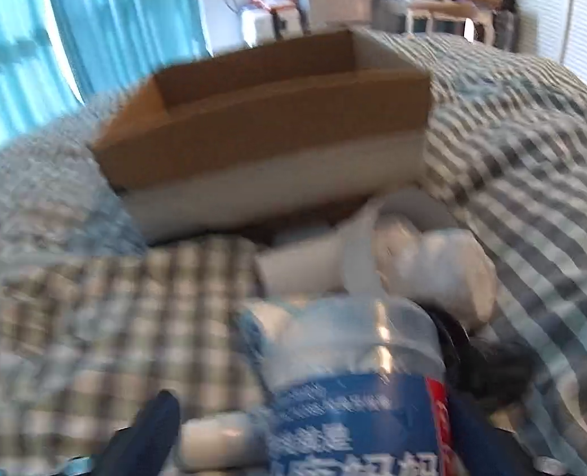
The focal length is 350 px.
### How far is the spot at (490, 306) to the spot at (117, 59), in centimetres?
The distance separating the spot at (490, 306) and the spot at (117, 59) is roughly 251.0 centimetres.

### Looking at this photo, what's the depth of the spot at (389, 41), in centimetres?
The spot at (389, 41) appears at a camera distance of 62.3 centimetres.

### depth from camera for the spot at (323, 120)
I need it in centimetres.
The spot at (323, 120) appears at a camera distance of 20.4 centimetres.

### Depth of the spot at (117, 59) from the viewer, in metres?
Looking through the camera, the spot at (117, 59) is about 1.900 metres away.

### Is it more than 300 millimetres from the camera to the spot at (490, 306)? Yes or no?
No

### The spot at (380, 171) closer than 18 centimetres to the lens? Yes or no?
No

